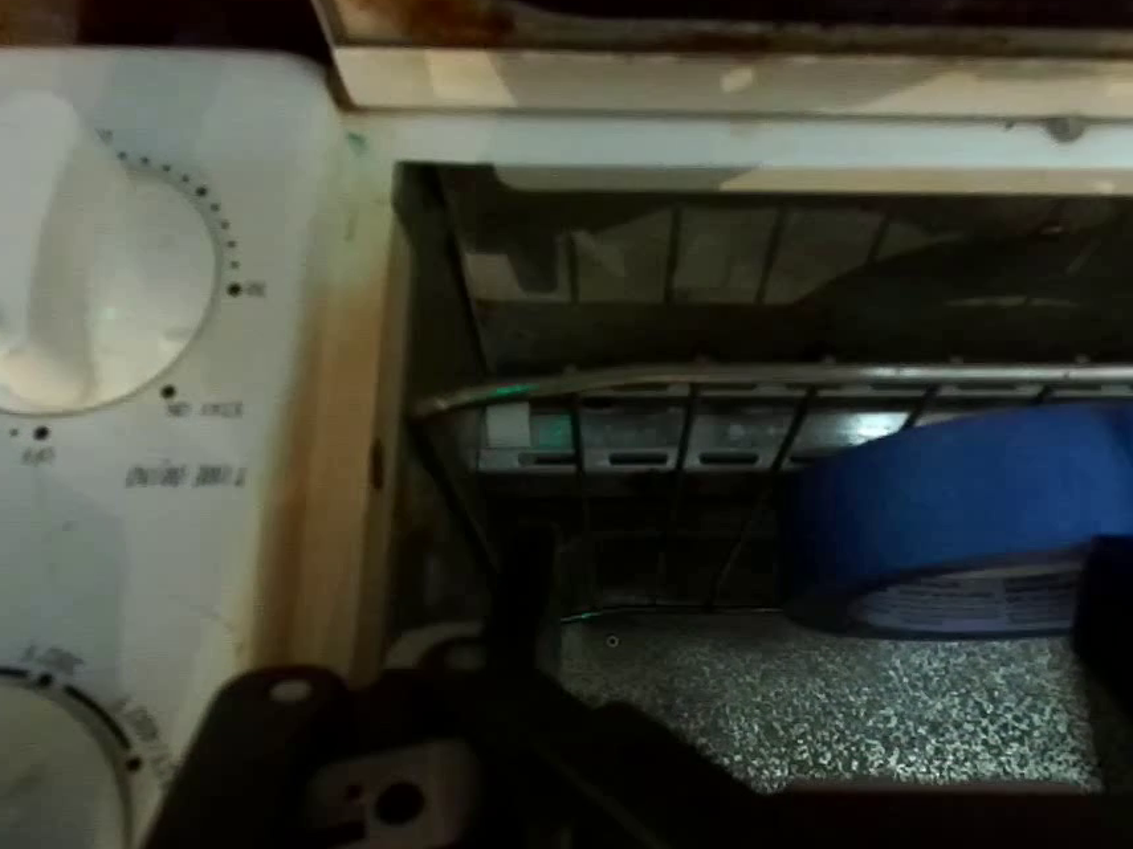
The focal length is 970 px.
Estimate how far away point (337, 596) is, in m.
0.13
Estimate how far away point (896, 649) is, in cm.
36.7
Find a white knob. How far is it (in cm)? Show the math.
Position in the image: (68, 289)
Endpoints: (25, 412), (115, 157)
Apparent size = √((115 - 25)² + (412 - 157)²) = 270 px
True size ≈ 3.7 cm
Depth = focal length · true size / apparent size = 970 · 3.7 / 270 = 13.3 cm
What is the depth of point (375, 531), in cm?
14.1
